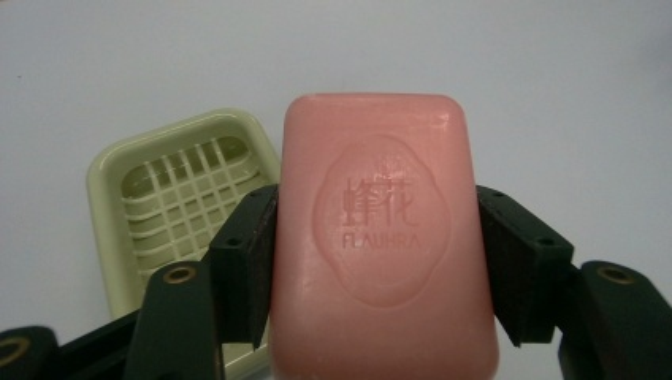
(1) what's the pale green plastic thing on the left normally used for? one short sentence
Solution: It holds a bar for washing and lets it drain between uses.
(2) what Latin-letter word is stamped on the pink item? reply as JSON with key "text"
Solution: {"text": "FLAUHRA"}
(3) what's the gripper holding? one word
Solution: Soap
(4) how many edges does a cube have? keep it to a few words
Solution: 12 edges
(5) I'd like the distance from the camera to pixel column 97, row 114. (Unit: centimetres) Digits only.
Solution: 21.5
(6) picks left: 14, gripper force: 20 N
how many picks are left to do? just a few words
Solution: 14 picks
